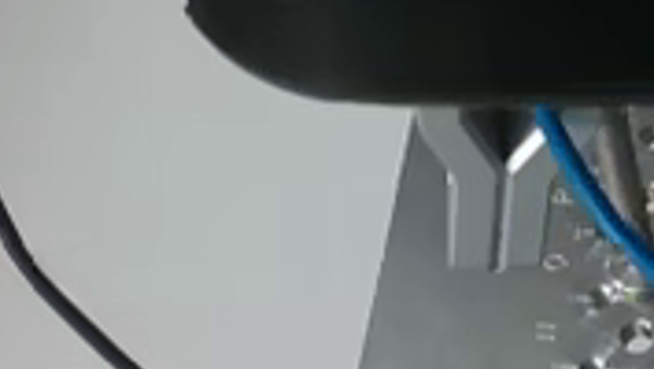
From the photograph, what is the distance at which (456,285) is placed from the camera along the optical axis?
0.976ft

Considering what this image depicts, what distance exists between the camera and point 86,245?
1.05m

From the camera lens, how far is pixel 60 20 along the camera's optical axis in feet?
4.06

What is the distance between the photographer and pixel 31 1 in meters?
1.28

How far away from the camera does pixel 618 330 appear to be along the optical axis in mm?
275

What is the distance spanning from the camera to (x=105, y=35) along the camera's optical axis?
119.8 cm

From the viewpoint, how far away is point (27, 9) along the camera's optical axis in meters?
1.27

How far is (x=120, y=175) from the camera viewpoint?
1083 mm

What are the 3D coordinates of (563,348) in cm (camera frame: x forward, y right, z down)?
(27.7, 5.9, 4.1)

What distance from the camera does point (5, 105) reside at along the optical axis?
1204mm

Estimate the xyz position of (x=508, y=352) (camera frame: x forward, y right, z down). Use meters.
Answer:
(0.282, 0.046, 0.043)
